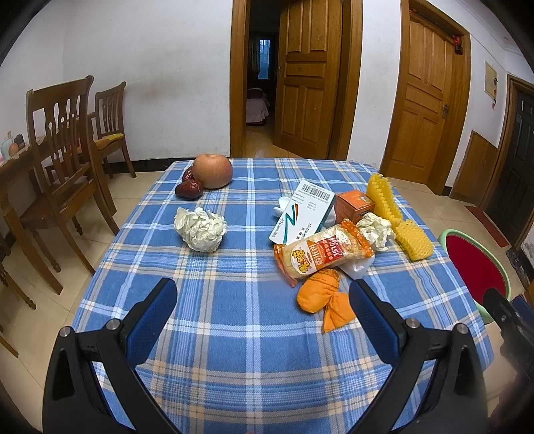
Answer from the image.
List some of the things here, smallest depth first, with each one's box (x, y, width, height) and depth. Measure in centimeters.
- orange cloth: [297, 268, 58, 65], 18.6 cm
- rice cracker packet: [273, 219, 101, 68], 20.8 cm
- crumpled white paper: [356, 212, 39, 39], 21.3 cm
- crumpled white paper: [174, 207, 54, 45], 22.2 cm
- yellow foam net: [366, 173, 37, 56], 24.1 cm
- yellow foam net: [394, 220, 40, 41], 25.6 cm
- small orange box: [334, 189, 41, 34], 25.8 cm
- crumpled white paper: [274, 196, 62, 32], 30.5 cm
- red date: [175, 179, 29, 21], 33.4 cm
- apple: [192, 154, 41, 35], 34.5 cm
- wooden chair: [89, 81, 47, 97], 124.7 cm

